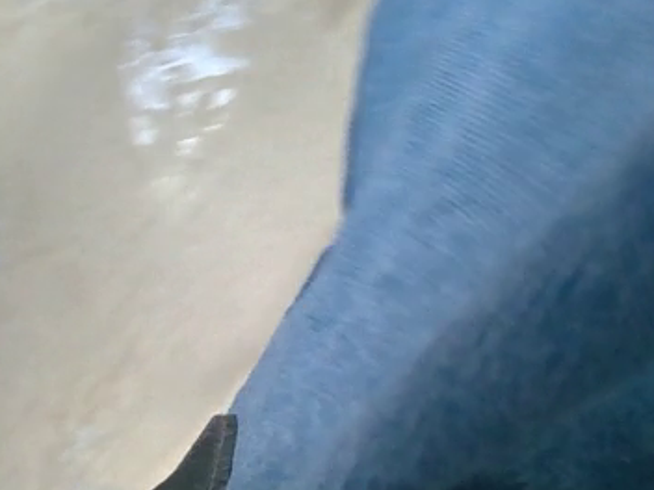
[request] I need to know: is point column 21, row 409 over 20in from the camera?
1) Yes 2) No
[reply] 2) No
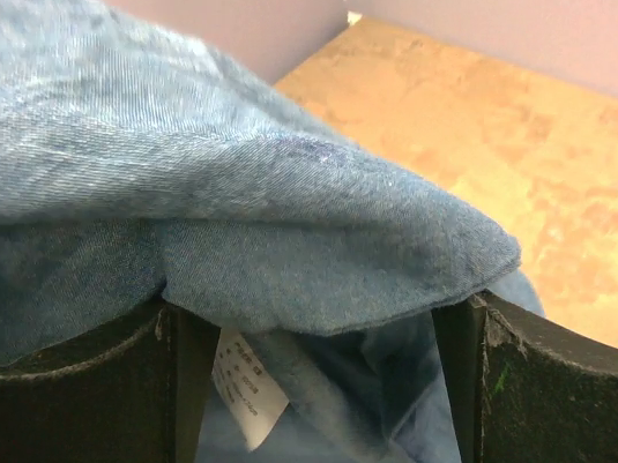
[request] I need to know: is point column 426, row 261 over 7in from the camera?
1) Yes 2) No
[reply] 2) No
